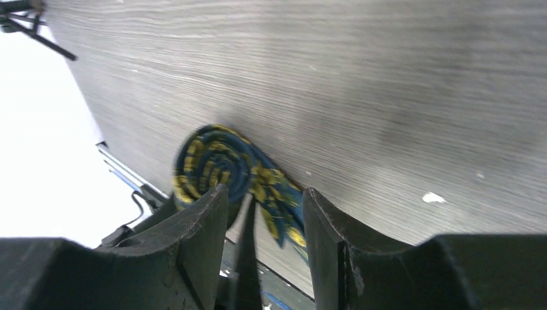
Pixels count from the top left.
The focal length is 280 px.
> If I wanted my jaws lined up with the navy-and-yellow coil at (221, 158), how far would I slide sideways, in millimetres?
The sideways correction needed to align the end effector with the navy-and-yellow coil at (221, 158) is 37 millimetres to the left.
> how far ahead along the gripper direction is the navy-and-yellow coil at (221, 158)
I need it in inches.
The fingertips would come level with the navy-and-yellow coil at (221, 158) after a forward move of 2.6 inches.
